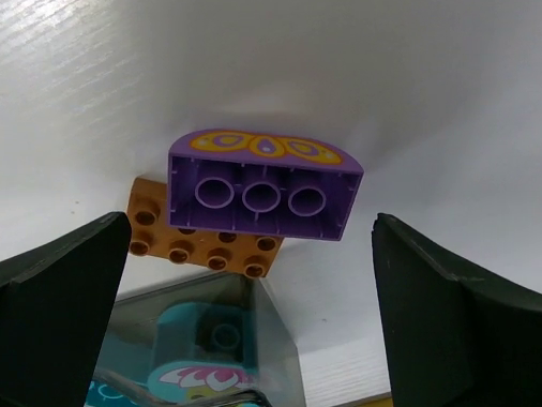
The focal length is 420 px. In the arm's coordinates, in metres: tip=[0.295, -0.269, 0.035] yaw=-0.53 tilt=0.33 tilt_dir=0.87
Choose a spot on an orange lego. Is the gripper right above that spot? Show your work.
Orange lego: at (249, 254)
Spot straight below the gripper: (239, 224)
Offset right in the picture ≈ 0.004 m
Offset up in the picture ≈ -0.027 m
Picture right, in the arm's axes = (cos(yaw), sin(yaw)) = (cos(-0.53), sin(-0.53)) = (0.863, -0.506)
Picture up, in the arm's axes = (-sin(yaw), cos(yaw)) = (0.506, 0.863)
Move = offset right × picture right + offset up × picture up = 0.004 × (0.863, -0.506) + (-0.027) × (0.506, 0.863) = (-0.010, -0.025) m
Goal = tip + move = (0.295, -0.269) + (-0.010, -0.025) = (0.285, -0.294) m
Distance to move = √((-0.010)² + (-0.025)²) = 0.027 m
Lined up (within 0.02 m)? 0.027 ≥ 0.02, so no
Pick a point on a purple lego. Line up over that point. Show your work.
Purple lego: at (237, 181)
Spot straight below the gripper: (239, 224)
Offset right in the picture ≈ 0.000 m
Offset up in the picture ≈ 0.016 m
Picture right, in the arm's axes = (cos(yaw), sin(yaw)) = (cos(-0.53), sin(-0.53)) = (0.863, -0.506)
Picture up, in the arm's axes = (-sin(yaw), cos(yaw)) = (0.506, 0.863)
Move = offset right × picture right + offset up × picture up = 0.000 × (0.863, -0.506) + 0.016 × (0.506, 0.863) = (0.008, 0.014) m
Goal = tip + move = (0.295, -0.269) + (0.008, 0.014) = (0.303, -0.255) m
Distance to move = √(0.008² + 0.014²) = 0.016 m
Already lined up (within 0.02 m)? 0.016 < 0.02, so yes
